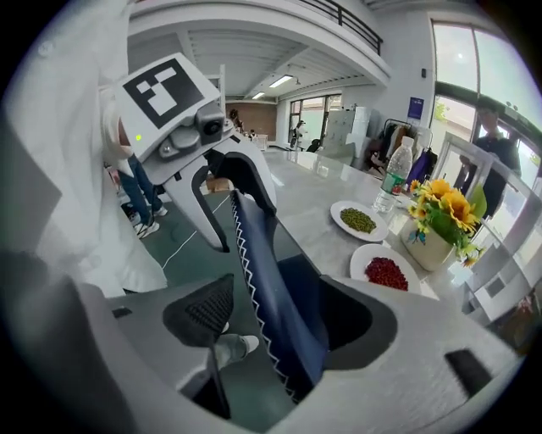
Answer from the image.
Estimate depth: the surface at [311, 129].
416.5 cm.
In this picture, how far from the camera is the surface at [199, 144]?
10.8 cm.
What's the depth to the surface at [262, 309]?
8.3 cm.
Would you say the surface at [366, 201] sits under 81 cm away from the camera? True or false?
True.
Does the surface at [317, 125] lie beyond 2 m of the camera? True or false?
True.
